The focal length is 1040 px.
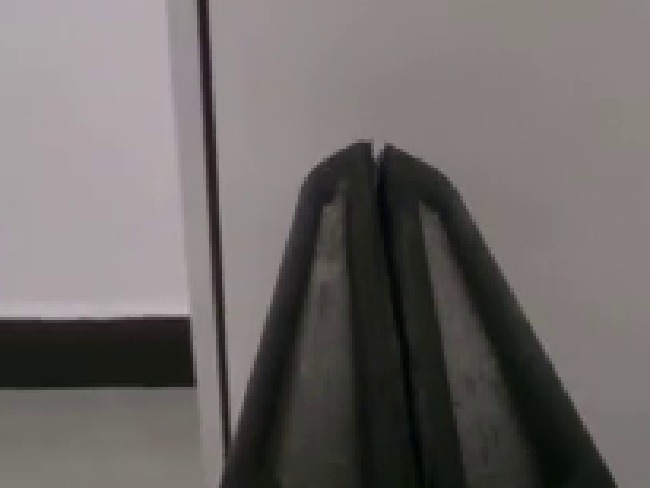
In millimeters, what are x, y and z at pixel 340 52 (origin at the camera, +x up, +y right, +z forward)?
(56, 4, 302)

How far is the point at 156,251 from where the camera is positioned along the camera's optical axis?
2.334 feet

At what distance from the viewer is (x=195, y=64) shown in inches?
11.63

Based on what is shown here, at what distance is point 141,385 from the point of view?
777 mm

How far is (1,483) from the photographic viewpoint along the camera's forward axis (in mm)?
722

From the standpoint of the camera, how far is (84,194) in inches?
26.71

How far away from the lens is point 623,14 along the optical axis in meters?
0.306

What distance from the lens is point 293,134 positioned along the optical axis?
0.319 m

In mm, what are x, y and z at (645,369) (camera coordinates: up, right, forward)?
(-50, 127, 417)

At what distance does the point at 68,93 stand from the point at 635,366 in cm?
37.8

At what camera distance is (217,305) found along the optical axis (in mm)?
363

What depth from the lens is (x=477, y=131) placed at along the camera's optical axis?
0.327m

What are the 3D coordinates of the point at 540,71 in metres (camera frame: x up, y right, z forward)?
(0.052, 0.065, 0.316)
